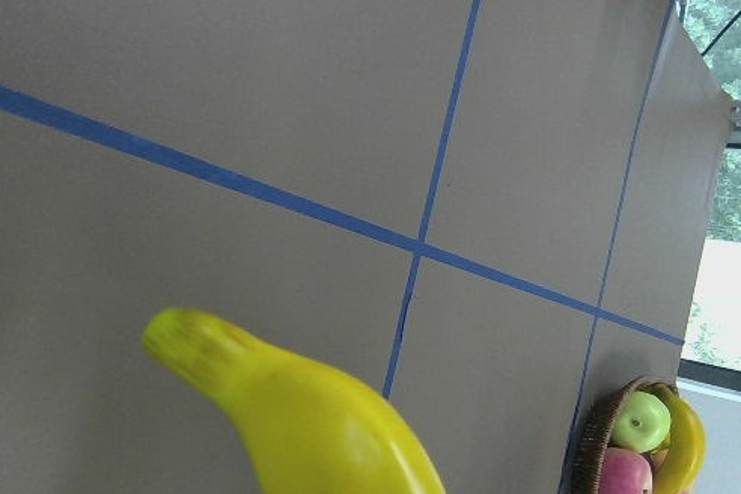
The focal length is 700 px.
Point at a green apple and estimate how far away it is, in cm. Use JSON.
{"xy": [643, 423], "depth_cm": 84.8}
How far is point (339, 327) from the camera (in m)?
0.493
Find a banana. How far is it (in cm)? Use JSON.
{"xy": [353, 488], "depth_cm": 19.1}
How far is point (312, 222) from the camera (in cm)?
45.9
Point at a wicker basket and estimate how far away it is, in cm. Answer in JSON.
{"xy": [586, 472], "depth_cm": 83.6}
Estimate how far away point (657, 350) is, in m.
1.031
